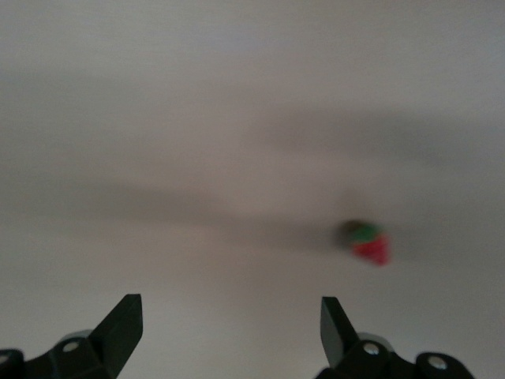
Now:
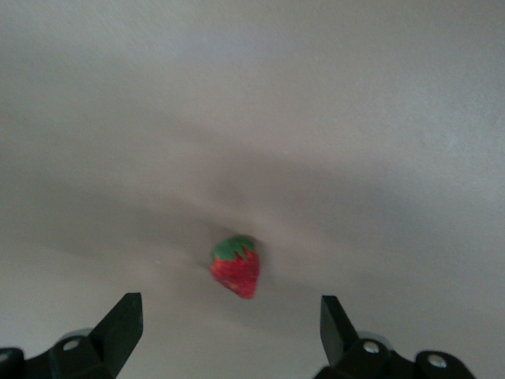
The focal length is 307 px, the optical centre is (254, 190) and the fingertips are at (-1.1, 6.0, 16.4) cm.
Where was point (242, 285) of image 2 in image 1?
[379, 258]
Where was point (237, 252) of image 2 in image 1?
[371, 236]
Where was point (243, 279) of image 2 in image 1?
[379, 253]
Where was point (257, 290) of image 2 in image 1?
[390, 259]
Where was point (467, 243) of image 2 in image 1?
out of view
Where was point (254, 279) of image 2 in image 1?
[387, 252]
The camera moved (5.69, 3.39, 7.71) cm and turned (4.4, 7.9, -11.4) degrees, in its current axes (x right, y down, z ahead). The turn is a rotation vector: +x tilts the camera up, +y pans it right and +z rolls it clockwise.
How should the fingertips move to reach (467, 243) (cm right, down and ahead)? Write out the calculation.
In image 1: out of view, so can't triangulate
Depth by eye ≈ 20.5 cm
Right of the camera ≈ 14.4 cm
Down from the camera ≈ 3.6 cm
From the fingertips = (right, down, depth) - fingertips = (14.4, 3.6, 20.5) - (-1.1, 6.0, 16.4) = (15.5, -2.4, 4.1) cm
Between the fingers? no
